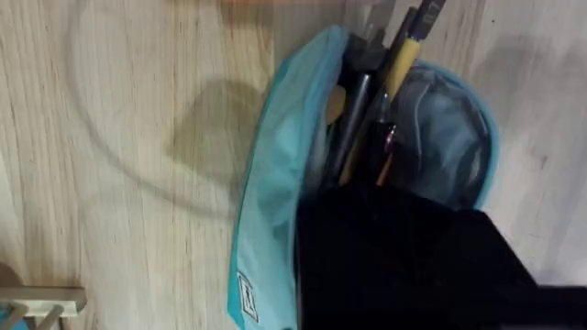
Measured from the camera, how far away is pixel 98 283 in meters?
0.270

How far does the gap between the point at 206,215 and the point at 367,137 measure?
5.24 inches

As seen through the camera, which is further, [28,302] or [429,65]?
[28,302]

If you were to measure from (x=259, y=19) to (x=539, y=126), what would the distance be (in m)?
0.215

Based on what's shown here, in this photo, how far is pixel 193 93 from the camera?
0.734 ft

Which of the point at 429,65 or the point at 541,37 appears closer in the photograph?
the point at 429,65

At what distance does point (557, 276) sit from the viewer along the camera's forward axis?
0.291 m

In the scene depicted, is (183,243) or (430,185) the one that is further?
(183,243)

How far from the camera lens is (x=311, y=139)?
0.170 m

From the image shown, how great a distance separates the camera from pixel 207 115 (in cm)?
22.9

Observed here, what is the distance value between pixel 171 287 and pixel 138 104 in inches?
5.89

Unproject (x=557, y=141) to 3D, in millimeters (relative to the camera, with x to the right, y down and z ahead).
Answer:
(199, -20, 249)

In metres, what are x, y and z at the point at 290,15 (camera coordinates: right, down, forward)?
(0.000, -0.097, 0.211)

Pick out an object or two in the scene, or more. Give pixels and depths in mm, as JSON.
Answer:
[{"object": "bag", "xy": [271, 183], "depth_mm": 180}]

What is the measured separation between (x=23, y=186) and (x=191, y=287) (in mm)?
143

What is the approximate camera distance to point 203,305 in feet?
0.925

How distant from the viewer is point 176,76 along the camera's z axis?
219mm

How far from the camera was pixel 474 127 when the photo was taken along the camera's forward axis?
0.185 m
